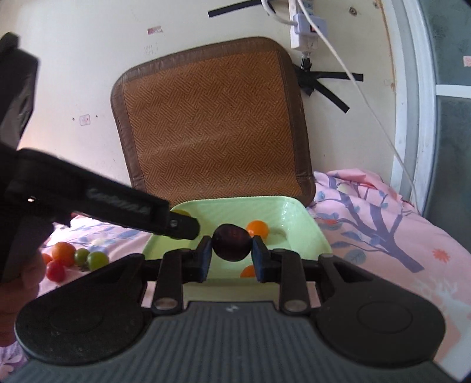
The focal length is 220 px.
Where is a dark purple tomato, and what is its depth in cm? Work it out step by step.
Location: (232, 242)
Edges: (225, 260), (237, 226)
Size in pixels = √((237 - 225)² + (260 - 226)²) = 36 px
Actual size ≈ 2.3 cm
Distance = focal length × actual size / size in pixels = 220 × 2.3 / 36 = 14.1 cm
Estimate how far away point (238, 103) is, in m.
0.395
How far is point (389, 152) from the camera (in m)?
0.434
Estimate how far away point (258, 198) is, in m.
0.304
